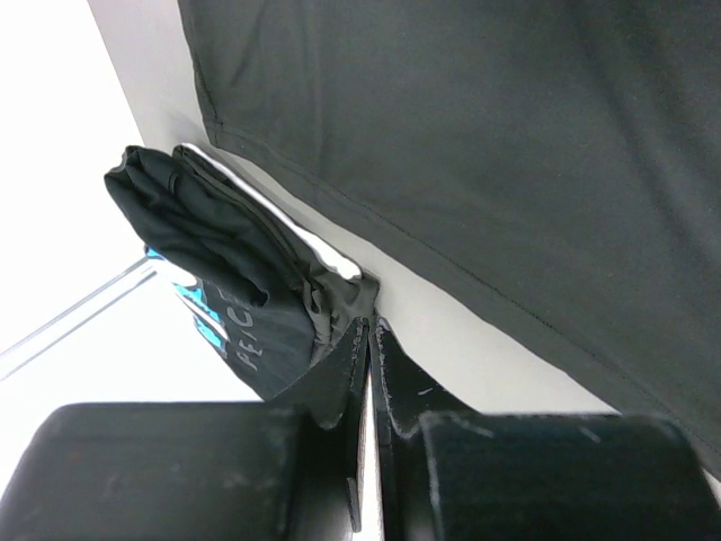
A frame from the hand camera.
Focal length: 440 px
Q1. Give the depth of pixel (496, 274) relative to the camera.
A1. 231 mm

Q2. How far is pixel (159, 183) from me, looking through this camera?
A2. 323 mm

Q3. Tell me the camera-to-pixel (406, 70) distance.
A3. 190 mm

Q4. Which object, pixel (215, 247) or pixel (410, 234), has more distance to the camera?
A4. Pixel (215, 247)

